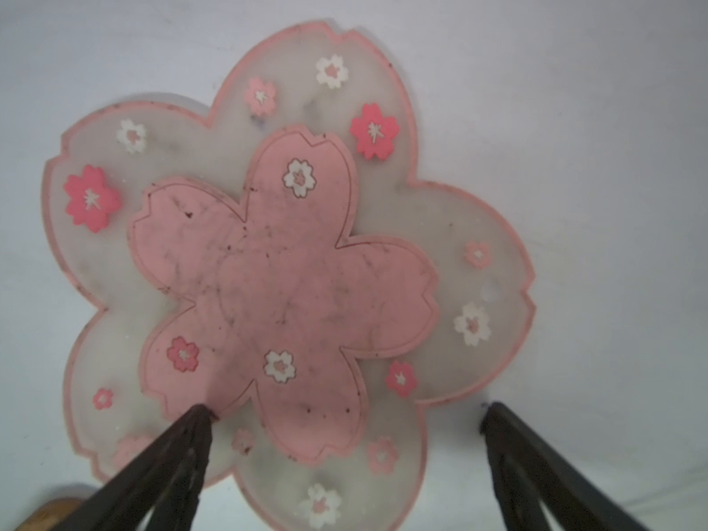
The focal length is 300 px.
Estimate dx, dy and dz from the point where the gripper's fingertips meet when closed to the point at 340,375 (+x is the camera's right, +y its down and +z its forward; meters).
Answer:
(0.000, -0.013, 0.001)

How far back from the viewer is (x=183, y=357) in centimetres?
9.7

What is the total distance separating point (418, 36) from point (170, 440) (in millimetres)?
127

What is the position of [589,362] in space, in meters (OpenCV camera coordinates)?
(0.075, 0.029, 0.099)

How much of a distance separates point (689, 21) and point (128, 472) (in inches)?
7.41

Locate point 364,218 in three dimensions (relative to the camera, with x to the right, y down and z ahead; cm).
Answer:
(0.3, -1.4, 9.2)

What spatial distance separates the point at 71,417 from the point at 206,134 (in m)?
0.10

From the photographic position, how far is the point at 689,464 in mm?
103

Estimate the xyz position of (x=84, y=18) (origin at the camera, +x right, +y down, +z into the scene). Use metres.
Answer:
(-0.084, -0.072, 0.086)

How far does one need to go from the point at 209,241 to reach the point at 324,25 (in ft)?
0.23

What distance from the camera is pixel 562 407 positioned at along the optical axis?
0.10 m

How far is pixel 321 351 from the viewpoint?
0.10 metres

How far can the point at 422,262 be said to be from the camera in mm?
94

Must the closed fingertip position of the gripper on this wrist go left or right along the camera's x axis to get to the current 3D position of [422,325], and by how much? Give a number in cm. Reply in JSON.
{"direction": "right", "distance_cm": 2.6}

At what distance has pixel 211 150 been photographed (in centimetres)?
9.0

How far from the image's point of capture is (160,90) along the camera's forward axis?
0.09 metres

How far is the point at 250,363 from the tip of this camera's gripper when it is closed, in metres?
0.03

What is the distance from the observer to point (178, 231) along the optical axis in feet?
0.30

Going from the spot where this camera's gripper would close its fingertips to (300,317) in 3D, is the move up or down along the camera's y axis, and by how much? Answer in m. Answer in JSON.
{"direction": "up", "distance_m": 0.030}

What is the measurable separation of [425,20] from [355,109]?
33 mm

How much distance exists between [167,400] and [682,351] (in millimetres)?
167

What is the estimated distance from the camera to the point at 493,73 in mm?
89
